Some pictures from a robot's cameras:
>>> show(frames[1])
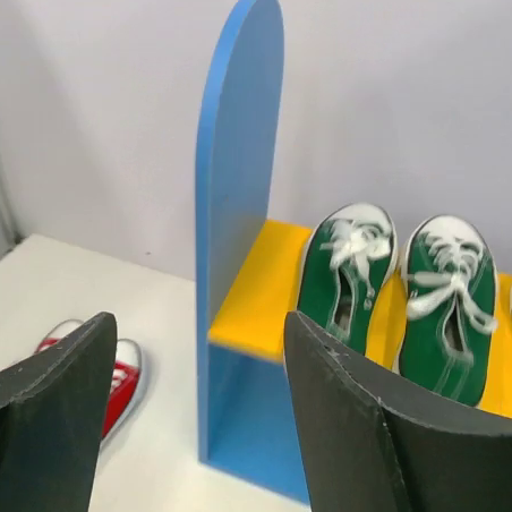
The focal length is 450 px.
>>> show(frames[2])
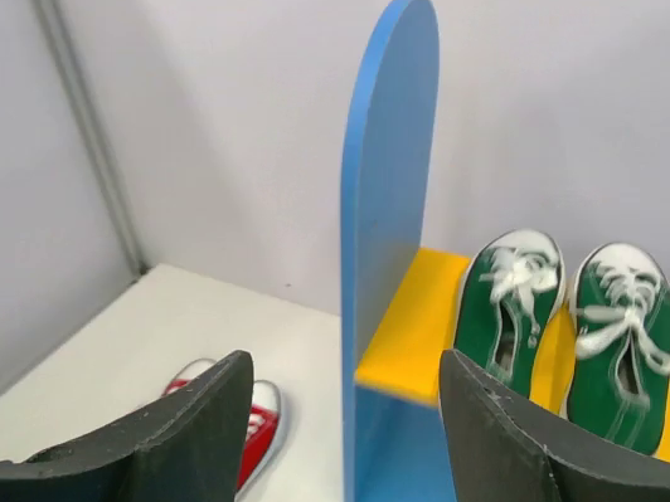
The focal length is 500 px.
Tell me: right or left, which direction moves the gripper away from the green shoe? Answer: left
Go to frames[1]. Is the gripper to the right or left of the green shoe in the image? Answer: left
